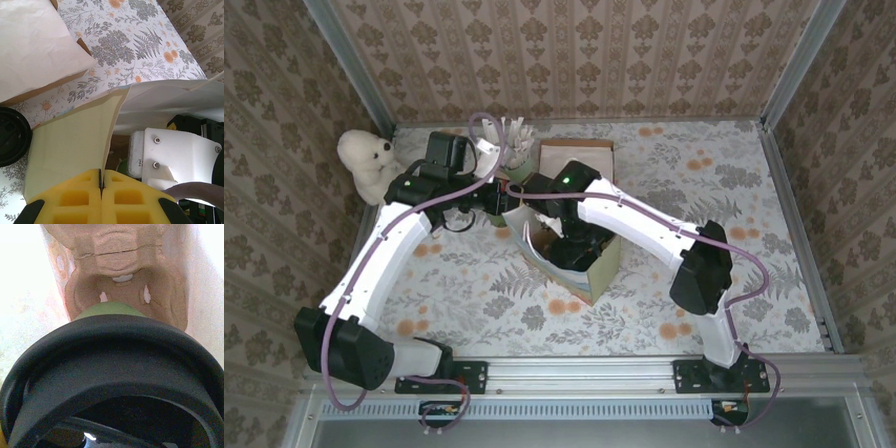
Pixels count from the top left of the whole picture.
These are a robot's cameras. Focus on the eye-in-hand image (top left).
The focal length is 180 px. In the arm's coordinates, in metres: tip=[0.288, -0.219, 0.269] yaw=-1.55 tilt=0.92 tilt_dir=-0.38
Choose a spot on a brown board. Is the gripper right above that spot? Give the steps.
Brown board: pixel (12, 46)
Going straight down, the gripper lands at: (32, 182)
Gap right in the picture ≈ -0.066 m
Gap up in the picture ≈ 0.219 m
Picture right, in the arm's axes = (cos(yaw), sin(yaw)) = (cos(-1.55), sin(-1.55)) = (0.021, -1.000)
Picture up, in the arm's axes = (-sin(yaw), cos(yaw)) = (1.000, 0.021)
Move = gap right * picture right + gap up * picture up = -0.066 * (0.021, -1.000) + 0.219 * (1.000, 0.021) = (0.218, 0.071) m
Goal = tip + move = (0.288, -0.219) + (0.218, 0.071) = (0.506, -0.148) m
Length of the move = sqrt(0.218^2 + 0.071^2) = 0.229 m
Lined up (within 0.02 m)? 0.229 >= 0.02, so no
